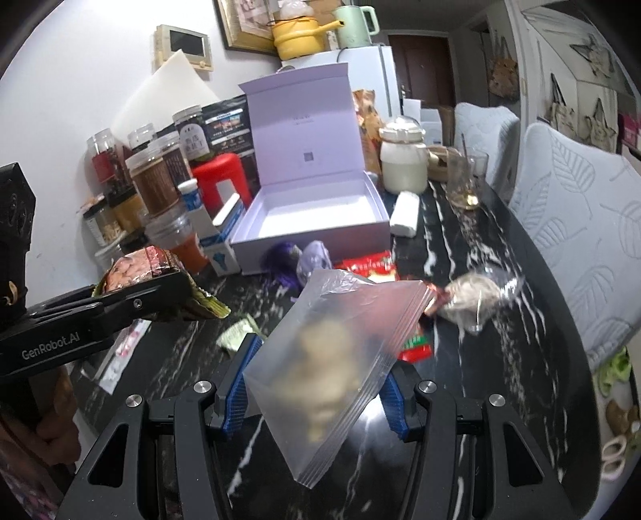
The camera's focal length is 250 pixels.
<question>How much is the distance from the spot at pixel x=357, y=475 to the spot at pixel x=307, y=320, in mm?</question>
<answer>The Euclidean distance from the spot at pixel x=357, y=475 to the spot at pixel x=307, y=320 measures 144 mm.</answer>
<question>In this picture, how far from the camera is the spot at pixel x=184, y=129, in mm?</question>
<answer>The distance between the lens and the spot at pixel x=184, y=129 is 339 mm.</answer>
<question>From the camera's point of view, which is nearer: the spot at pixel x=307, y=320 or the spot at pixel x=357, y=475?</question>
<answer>Weighing the spot at pixel x=307, y=320 against the spot at pixel x=357, y=475 for camera distance, the nearer is the spot at pixel x=307, y=320.</answer>
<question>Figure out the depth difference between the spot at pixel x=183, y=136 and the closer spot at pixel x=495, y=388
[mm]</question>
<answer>The range offset of the spot at pixel x=183, y=136 beyond the spot at pixel x=495, y=388 is 180 mm.</answer>
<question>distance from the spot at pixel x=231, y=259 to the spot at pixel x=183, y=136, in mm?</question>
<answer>The spot at pixel x=231, y=259 and the spot at pixel x=183, y=136 sit about 251 mm from each other.</answer>
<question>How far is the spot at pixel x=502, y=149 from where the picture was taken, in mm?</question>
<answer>From where the picture was taken, the spot at pixel x=502, y=149 is about 427 mm away.</answer>
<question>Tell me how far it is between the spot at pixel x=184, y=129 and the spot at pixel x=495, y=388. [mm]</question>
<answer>The direct distance between the spot at pixel x=184, y=129 and the spot at pixel x=495, y=388 works out to 569 mm.</answer>
